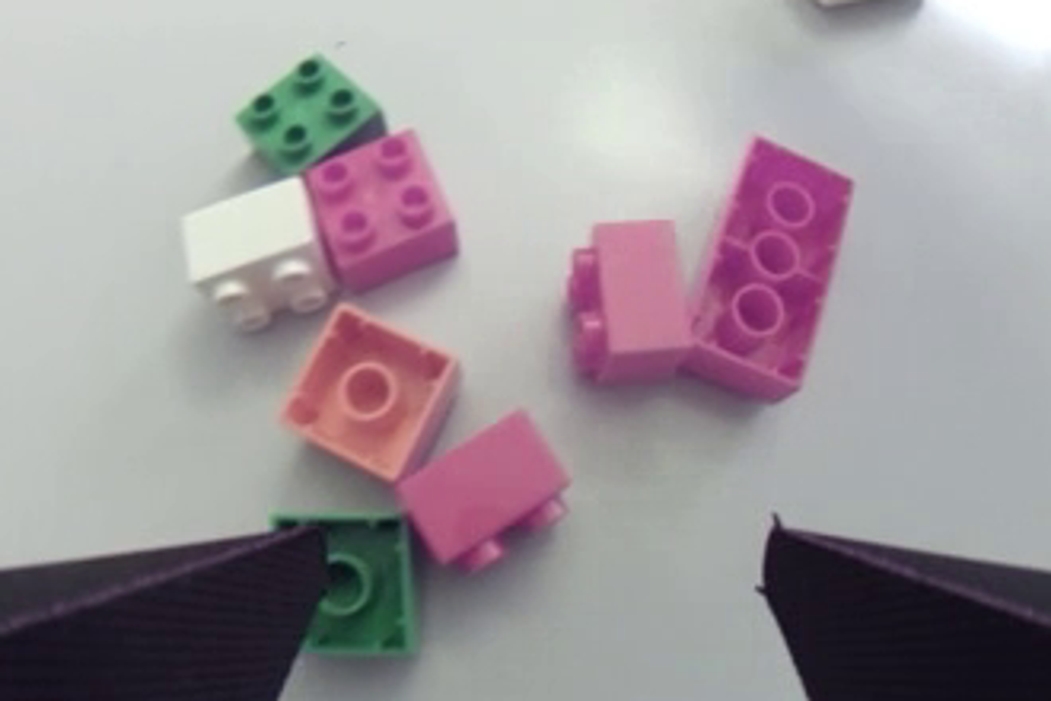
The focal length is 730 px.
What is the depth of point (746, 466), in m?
0.179
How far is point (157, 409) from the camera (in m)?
0.177
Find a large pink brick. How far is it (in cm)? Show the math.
Location: (765, 269)
Opposite edges: (714, 256), (825, 286)
Size in pixels = √((825 − 714)² + (286 − 256)²) = 115 px
Physical size ≈ 3.0 cm
Distance = focal length × physical size ÷ size in pixels = 730 × 3.0 ÷ 115 = 19.0 cm
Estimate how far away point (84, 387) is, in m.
0.178
